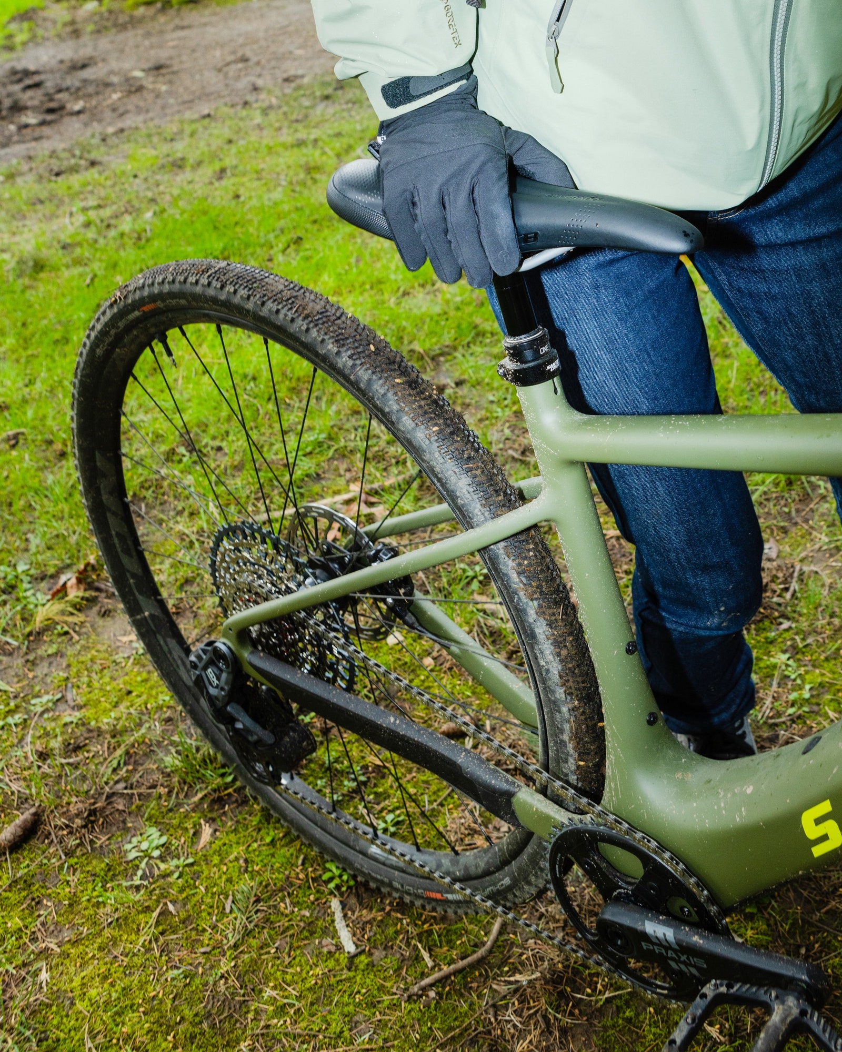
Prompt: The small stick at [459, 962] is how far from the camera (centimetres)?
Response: 137.1 cm

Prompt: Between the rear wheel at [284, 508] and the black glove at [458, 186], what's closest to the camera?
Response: the black glove

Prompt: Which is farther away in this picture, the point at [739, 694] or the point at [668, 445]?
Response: the point at [739, 694]

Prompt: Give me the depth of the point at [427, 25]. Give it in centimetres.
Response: 105.4 cm

